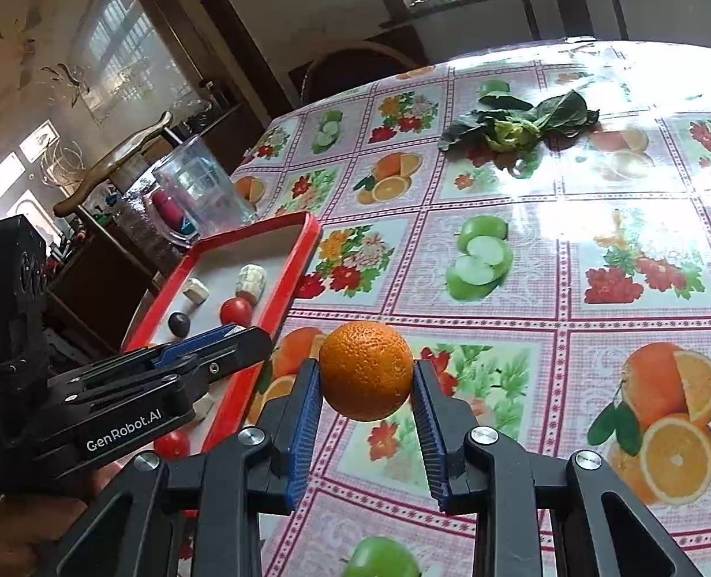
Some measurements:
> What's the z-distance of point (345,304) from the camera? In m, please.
0.282 meters, roughly.
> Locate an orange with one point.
(367,369)
